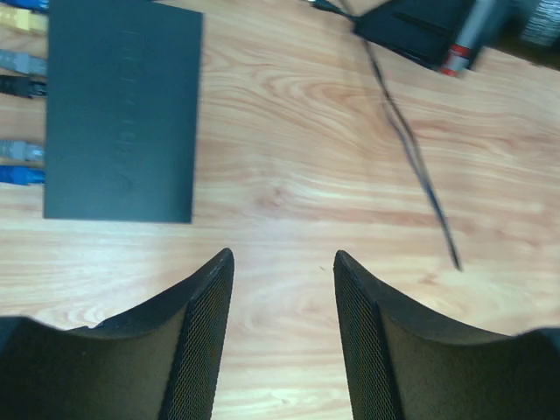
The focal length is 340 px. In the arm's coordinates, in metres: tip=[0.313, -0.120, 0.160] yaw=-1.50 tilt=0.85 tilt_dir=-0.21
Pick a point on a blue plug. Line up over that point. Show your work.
Blue plug: pixel (20, 175)
Where the gripper would land: (231, 227)
Offset right in the image ≈ -0.147 m
Offset up in the image ≈ 0.039 m
Image right, in the arm's axes = (cos(yaw), sin(yaw)) = (cos(-1.50), sin(-1.50)) = (0.071, -0.997)
Image up, in the arm's axes = (-sin(yaw), cos(yaw)) = (0.997, 0.071)
Move = offset right · image right + offset up · image up = -0.147 · (0.071, -0.997) + 0.039 · (0.997, 0.071) = (0.028, 0.149) m
Target = tip + move = (0.313, -0.120) + (0.028, 0.149) = (0.341, 0.029) m
Length of the move = √(0.028² + 0.149²) = 0.152 m
Already lined up (within 0.02 m)? 0.152 ≥ 0.02, so no
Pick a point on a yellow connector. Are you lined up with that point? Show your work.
Yellow connector: pixel (20, 19)
Where the gripper would land: (231, 227)
Offset right in the image ≈ -0.146 m
Offset up in the image ≈ 0.146 m
Image right, in the arm's axes = (cos(yaw), sin(yaw)) = (cos(-1.50), sin(-1.50)) = (0.071, -0.997)
Image up, in the arm's axes = (-sin(yaw), cos(yaw)) = (0.997, 0.071)
Move = offset right · image right + offset up · image up = -0.146 · (0.071, -0.997) + 0.146 · (0.997, 0.071) = (0.135, 0.156) m
Target = tip + move = (0.313, -0.120) + (0.135, 0.156) = (0.448, 0.036) m
Length of the move = √(0.135² + 0.156²) = 0.206 m
Lined up (within 0.02 m)? 0.206 ≥ 0.02, so no
